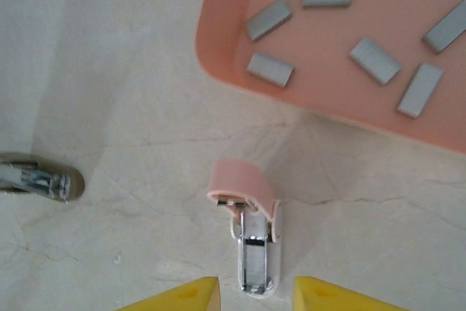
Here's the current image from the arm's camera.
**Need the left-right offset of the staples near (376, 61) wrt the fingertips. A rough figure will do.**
right: 3in

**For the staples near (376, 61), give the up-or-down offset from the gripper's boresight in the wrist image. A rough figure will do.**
up: 2in

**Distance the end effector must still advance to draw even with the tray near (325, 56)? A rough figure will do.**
5in

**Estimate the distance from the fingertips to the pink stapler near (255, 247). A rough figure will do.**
4in

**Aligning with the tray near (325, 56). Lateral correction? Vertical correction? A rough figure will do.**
right: 2in / up: 2in

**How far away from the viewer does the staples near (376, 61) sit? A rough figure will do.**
7in

